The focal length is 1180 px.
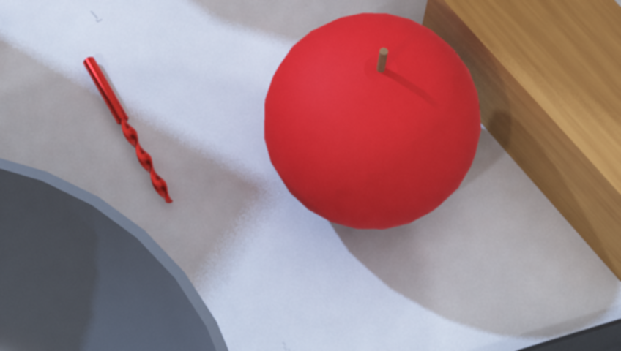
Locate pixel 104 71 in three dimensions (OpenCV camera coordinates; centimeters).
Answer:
(-7.5, -3.8, 43.0)

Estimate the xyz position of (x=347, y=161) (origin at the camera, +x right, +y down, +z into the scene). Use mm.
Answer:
(11, -4, 356)

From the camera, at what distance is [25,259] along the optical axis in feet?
1.17

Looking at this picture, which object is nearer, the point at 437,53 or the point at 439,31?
the point at 437,53

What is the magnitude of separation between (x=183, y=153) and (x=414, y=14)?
0.10 m

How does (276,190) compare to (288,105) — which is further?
(276,190)

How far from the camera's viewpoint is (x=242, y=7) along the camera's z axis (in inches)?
17.52

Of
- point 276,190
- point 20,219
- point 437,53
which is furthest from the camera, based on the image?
point 276,190

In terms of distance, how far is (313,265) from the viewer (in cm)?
40.0

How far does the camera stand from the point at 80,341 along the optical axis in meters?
0.36

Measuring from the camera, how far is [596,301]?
15.66 inches

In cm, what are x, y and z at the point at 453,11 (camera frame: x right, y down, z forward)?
(4.8, -5.6, 39.9)

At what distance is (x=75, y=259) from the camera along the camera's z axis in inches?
13.71

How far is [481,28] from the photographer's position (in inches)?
15.59

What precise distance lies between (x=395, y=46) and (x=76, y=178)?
124 mm

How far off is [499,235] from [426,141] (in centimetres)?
6.6

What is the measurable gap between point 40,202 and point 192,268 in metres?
0.08

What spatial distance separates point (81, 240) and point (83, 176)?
0.242 feet

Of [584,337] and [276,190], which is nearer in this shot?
[584,337]

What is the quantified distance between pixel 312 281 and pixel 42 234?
9.6 centimetres

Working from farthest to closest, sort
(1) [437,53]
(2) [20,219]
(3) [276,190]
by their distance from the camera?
(3) [276,190] → (1) [437,53] → (2) [20,219]

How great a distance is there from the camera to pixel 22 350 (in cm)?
36.8

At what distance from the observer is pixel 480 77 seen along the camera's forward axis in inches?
16.09
